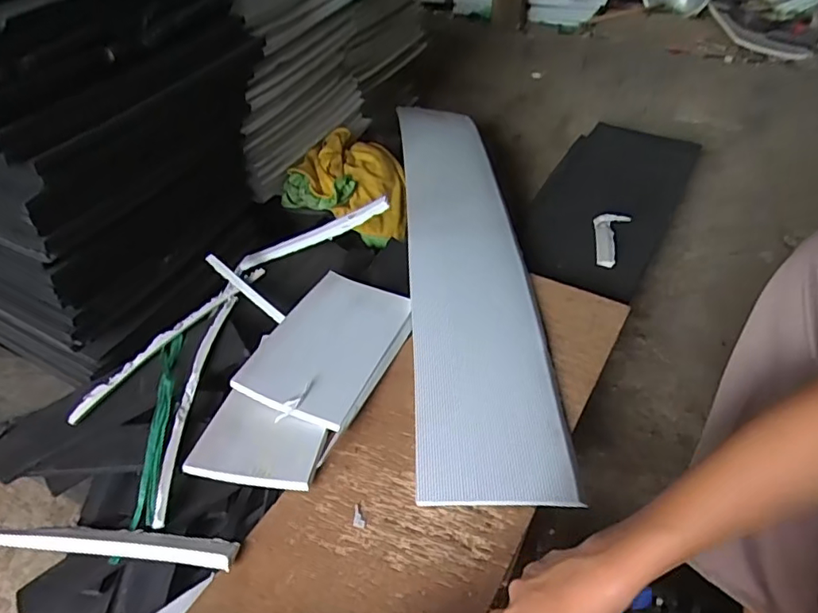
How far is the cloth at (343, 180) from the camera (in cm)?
89.8
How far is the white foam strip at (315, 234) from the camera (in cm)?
71.8
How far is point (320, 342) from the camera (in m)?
0.669
